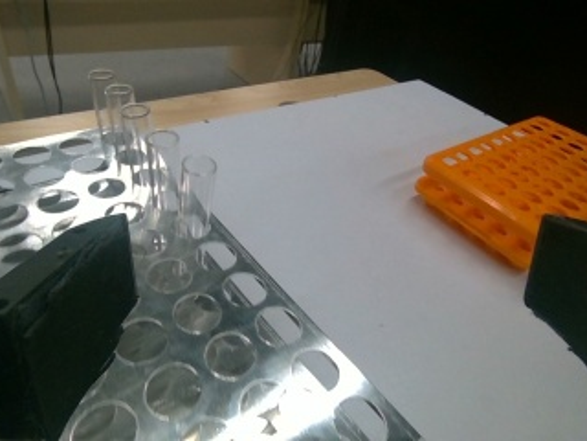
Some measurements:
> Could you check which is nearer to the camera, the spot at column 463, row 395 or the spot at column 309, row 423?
The spot at column 309, row 423.
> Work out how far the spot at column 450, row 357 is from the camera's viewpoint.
25.5 cm.
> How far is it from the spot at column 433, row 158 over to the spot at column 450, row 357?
17.4 cm.
